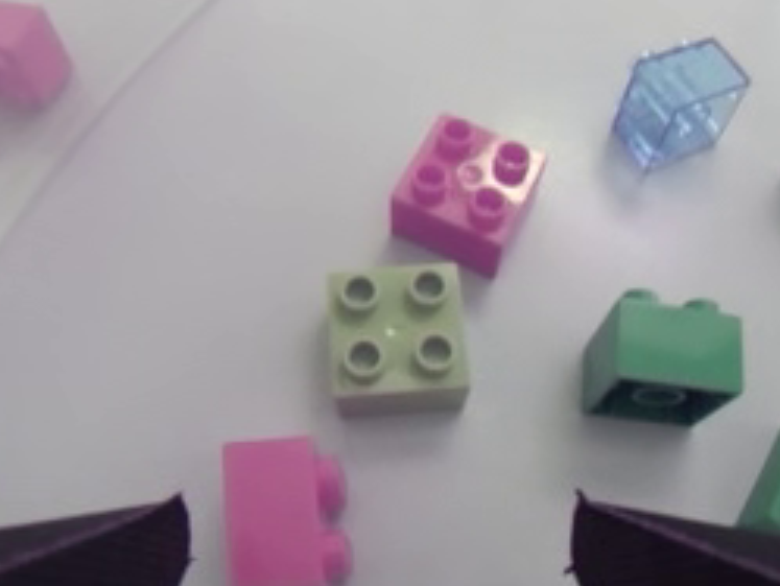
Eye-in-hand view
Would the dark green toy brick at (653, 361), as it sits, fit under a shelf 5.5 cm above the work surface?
Yes
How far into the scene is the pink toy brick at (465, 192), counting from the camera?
It's 17.8 cm away.
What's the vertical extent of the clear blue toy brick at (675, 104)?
I'd say 3.1 cm.
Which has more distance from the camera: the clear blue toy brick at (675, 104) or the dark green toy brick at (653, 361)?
The clear blue toy brick lies farther out.
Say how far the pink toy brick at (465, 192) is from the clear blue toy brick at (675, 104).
Best guess: 6.5 cm.
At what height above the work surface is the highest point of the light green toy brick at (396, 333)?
Its top is 2.3 cm up.
